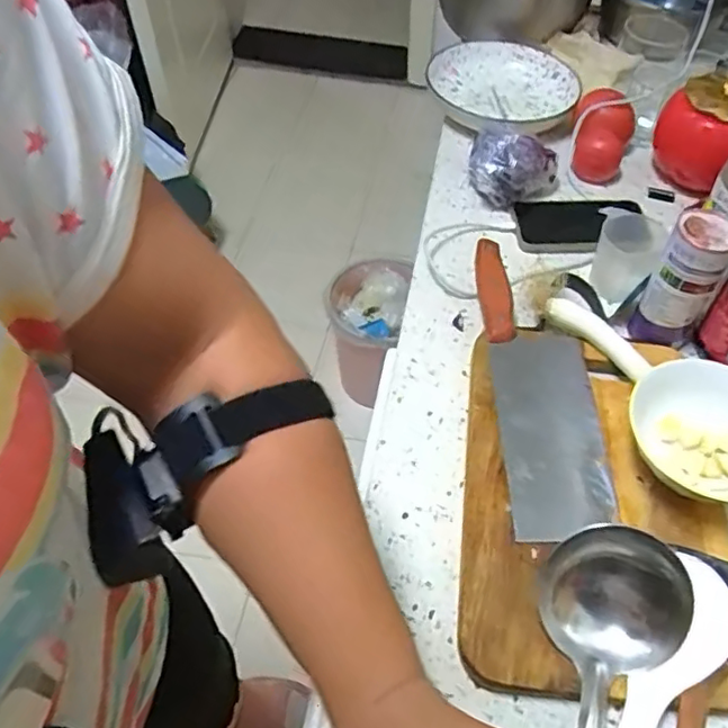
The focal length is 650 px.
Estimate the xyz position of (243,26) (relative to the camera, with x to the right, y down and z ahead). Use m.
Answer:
(-0.444, -1.273, 2.460)

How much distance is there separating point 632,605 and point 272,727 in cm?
87.5

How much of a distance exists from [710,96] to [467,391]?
44.3cm

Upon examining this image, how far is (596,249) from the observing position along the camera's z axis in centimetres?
67.5

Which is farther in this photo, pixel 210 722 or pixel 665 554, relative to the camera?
pixel 210 722

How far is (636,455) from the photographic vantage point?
1.666ft

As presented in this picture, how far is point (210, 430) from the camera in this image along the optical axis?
0.303m

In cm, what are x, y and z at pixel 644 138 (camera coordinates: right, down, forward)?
(37.2, -29.8, 81.6)

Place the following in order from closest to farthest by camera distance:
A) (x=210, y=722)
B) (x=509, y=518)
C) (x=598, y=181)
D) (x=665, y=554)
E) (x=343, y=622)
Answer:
(x=343, y=622), (x=665, y=554), (x=509, y=518), (x=598, y=181), (x=210, y=722)

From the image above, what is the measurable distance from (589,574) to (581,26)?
836 mm

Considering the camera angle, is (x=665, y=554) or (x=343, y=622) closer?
(x=343, y=622)

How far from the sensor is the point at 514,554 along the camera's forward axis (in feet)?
1.530

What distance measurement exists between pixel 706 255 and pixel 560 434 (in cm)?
18.8

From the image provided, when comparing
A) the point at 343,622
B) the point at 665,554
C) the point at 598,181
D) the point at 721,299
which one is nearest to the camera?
the point at 343,622

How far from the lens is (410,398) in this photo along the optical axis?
0.576 meters

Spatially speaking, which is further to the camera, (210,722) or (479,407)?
(210,722)

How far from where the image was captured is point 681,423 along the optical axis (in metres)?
0.498

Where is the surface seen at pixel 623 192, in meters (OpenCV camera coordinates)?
(0.315, -0.207, 0.750)

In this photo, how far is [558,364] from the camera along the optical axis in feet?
1.822

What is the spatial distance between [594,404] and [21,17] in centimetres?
46.1

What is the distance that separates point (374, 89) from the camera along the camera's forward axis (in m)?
2.279

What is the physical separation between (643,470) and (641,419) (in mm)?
42

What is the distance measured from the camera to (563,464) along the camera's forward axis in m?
0.507
